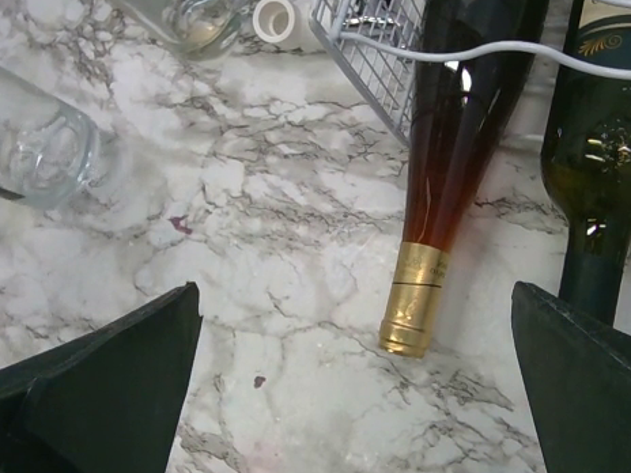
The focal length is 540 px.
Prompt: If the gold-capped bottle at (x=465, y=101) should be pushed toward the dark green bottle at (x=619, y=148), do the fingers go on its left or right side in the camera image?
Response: left

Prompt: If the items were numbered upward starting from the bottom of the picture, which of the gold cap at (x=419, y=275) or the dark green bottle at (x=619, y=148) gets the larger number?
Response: the dark green bottle

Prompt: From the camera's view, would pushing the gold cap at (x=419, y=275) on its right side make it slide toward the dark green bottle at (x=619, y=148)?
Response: no

